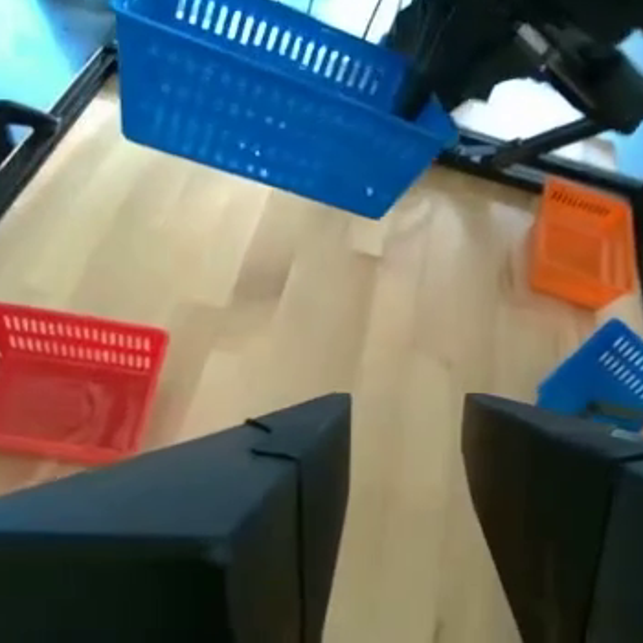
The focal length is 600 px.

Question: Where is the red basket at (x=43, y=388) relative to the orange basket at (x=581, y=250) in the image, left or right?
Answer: left

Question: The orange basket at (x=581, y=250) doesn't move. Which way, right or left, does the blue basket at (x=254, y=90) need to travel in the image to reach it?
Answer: right

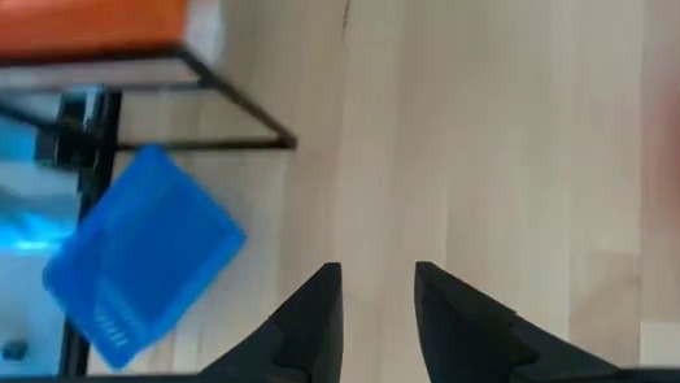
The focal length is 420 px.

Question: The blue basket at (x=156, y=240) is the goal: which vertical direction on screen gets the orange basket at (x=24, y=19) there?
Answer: down

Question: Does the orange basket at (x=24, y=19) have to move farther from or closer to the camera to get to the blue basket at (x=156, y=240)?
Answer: farther

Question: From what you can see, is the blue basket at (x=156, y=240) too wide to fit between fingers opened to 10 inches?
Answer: no

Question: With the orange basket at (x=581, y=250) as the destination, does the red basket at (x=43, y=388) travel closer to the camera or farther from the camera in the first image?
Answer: farther

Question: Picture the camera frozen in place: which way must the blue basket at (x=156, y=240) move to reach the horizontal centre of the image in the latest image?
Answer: right

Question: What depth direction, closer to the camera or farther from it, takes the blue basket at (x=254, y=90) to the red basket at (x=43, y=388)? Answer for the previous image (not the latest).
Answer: farther

